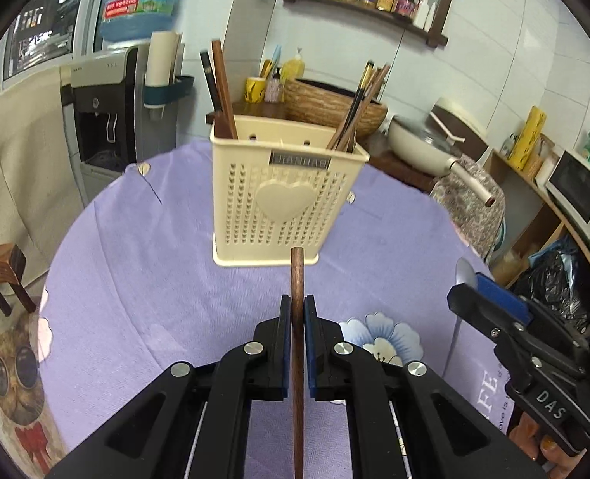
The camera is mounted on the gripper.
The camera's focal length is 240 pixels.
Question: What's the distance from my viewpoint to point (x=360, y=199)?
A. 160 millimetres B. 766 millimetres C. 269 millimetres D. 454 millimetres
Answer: D. 454 millimetres

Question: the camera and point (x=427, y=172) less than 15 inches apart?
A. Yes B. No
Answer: B. No

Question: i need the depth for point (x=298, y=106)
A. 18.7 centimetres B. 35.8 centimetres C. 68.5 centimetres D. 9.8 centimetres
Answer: C. 68.5 centimetres

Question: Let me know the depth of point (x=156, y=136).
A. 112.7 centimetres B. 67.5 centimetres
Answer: B. 67.5 centimetres

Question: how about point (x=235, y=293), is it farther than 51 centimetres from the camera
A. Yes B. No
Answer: B. No

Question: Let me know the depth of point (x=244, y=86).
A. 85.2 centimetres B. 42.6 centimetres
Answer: A. 85.2 centimetres

